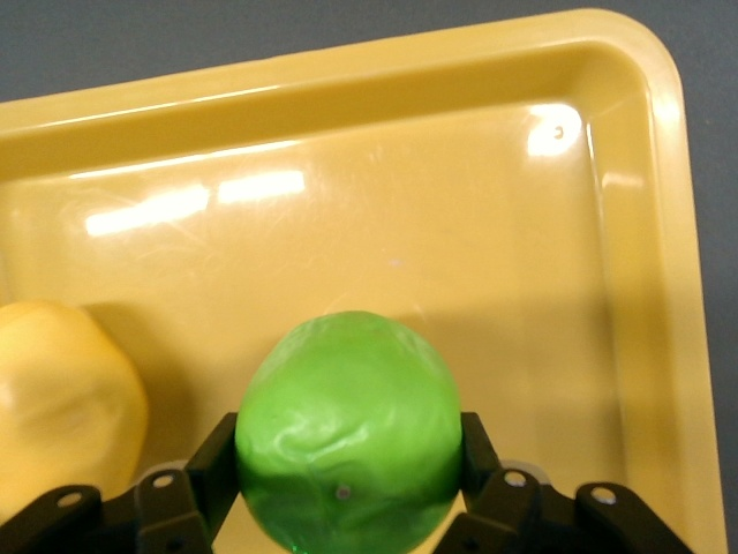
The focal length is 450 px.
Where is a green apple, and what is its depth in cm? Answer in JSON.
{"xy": [349, 421], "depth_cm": 12.8}
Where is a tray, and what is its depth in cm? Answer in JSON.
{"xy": [480, 185], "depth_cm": 19.8}
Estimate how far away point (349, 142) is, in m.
0.200
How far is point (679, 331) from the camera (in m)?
0.166
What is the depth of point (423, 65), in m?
0.168
